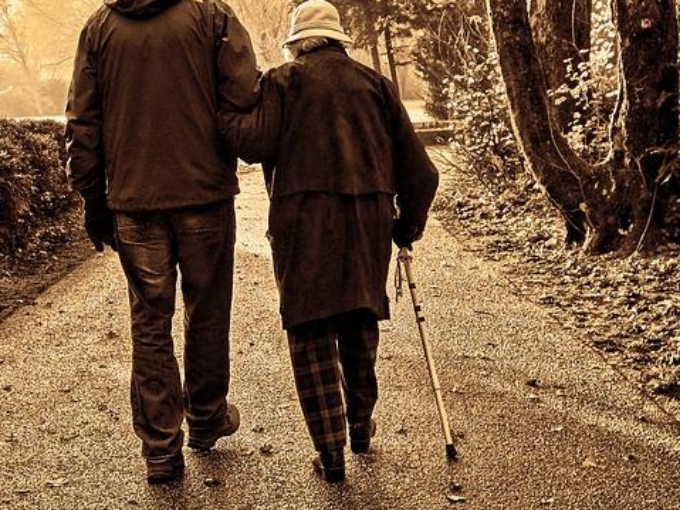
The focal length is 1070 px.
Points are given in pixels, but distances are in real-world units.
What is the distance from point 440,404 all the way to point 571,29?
8229 millimetres

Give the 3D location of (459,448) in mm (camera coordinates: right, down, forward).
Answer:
(559, 913, 5150)

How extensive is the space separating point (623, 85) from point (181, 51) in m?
5.31

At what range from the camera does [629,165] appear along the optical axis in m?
9.13

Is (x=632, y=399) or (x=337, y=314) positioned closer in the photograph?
(x=337, y=314)

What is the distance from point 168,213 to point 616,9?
535 cm

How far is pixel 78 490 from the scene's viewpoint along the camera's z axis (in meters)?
4.84

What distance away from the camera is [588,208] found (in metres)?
9.63

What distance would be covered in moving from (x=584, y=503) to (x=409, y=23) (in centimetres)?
2281

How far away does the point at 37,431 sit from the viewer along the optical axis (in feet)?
18.8

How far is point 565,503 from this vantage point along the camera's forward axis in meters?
4.47

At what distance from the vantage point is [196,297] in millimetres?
4825

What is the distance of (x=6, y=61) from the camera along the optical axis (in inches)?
2621

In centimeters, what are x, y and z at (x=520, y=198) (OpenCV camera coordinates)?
(220, -70, 1332)

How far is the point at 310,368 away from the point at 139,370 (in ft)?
2.51

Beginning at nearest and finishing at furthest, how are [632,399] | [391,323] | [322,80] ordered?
[322,80], [632,399], [391,323]

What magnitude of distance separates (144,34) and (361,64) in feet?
3.12

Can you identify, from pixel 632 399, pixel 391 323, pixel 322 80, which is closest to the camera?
pixel 322 80

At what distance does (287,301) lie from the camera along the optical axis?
4.68 meters

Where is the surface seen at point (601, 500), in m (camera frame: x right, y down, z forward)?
(1.06, 1.00, 4.49)

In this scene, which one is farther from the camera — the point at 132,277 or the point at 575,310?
the point at 575,310

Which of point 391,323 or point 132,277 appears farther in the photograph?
point 391,323

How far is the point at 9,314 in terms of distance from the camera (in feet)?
28.6
